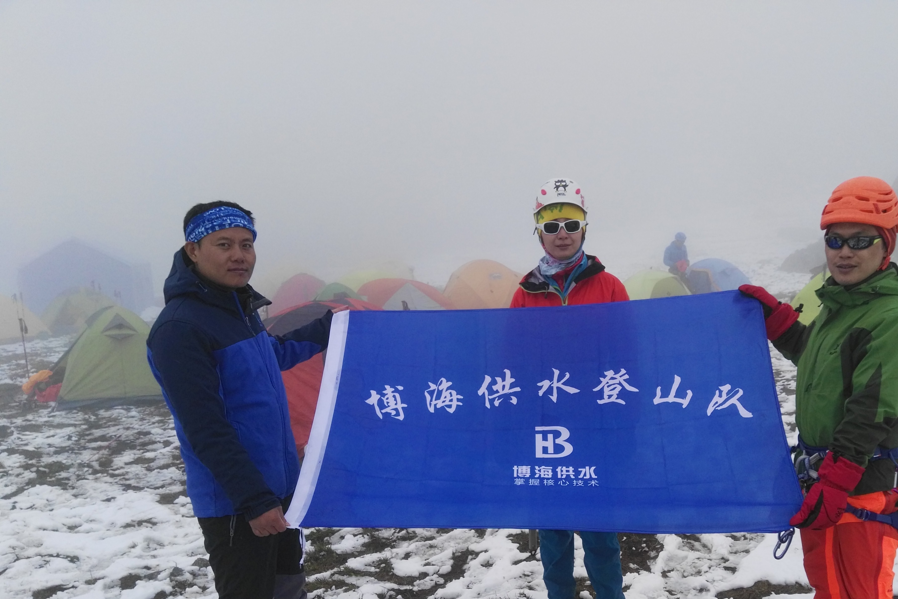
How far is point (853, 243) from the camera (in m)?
2.421
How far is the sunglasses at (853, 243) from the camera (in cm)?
244.5
